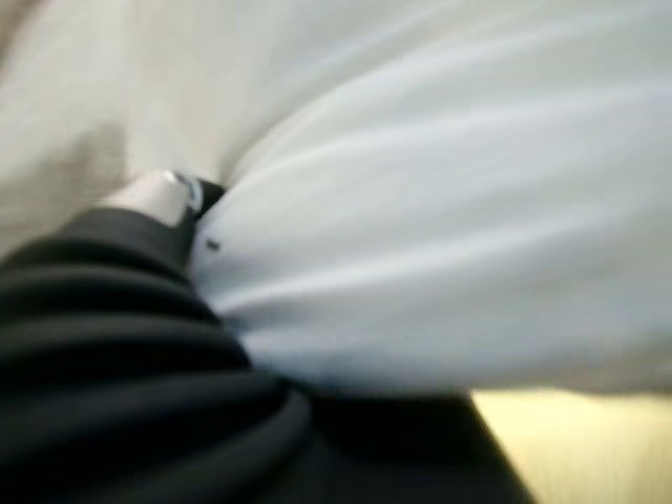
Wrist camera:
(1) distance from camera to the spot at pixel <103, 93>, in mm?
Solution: I'd estimate 273 mm.
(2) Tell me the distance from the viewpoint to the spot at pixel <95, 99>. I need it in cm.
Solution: The camera is 27.4 cm from the spot at pixel <95, 99>.
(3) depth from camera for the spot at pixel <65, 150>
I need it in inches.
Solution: Looks like 11.7 in.
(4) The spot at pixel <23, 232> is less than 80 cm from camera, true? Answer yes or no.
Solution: yes
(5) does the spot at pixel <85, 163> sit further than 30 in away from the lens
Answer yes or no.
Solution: no
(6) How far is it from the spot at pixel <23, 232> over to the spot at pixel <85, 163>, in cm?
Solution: My estimate is 12.0 cm.
